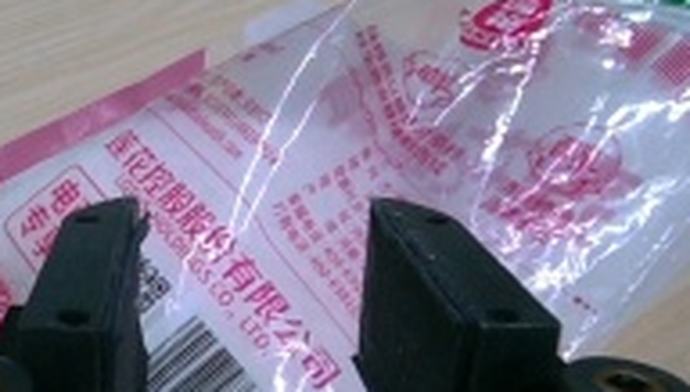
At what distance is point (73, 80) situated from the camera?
262 mm

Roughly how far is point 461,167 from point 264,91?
53mm

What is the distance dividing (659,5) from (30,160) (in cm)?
17.1

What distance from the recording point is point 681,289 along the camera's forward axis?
0.229 m

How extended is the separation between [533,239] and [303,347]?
0.061 metres

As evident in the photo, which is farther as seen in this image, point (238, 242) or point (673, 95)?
point (673, 95)

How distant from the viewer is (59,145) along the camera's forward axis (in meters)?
0.207

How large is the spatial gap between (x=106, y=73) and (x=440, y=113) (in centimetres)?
12.1

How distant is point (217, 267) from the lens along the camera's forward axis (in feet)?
0.544

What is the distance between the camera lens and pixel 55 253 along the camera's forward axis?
0.292 feet

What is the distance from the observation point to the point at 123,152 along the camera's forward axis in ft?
0.613

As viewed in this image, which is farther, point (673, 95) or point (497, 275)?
point (673, 95)

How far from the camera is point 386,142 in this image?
0.202m

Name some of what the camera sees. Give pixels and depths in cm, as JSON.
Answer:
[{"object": "bag", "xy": [447, 142], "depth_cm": 20.8}]

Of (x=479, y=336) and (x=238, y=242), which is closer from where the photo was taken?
(x=479, y=336)

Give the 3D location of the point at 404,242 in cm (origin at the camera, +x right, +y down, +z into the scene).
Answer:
(0.7, 0.6, 10.1)

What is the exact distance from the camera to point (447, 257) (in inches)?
3.83

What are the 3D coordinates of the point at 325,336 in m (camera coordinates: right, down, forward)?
(-0.004, 0.030, 0.165)
